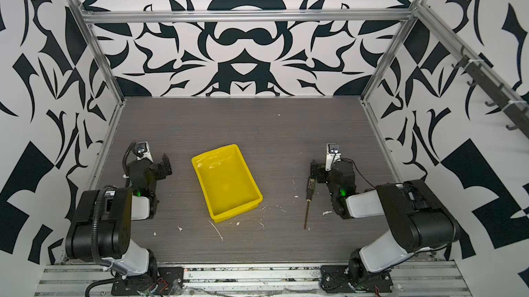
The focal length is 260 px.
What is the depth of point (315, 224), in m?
0.862
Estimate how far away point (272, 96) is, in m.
1.284
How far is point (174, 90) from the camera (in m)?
1.243
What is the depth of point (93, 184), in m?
1.008
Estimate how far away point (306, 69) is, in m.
1.166
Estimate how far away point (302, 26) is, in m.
1.010
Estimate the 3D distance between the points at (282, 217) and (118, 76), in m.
0.921
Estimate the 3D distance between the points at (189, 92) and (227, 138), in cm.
33.4
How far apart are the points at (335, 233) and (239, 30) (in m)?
0.806
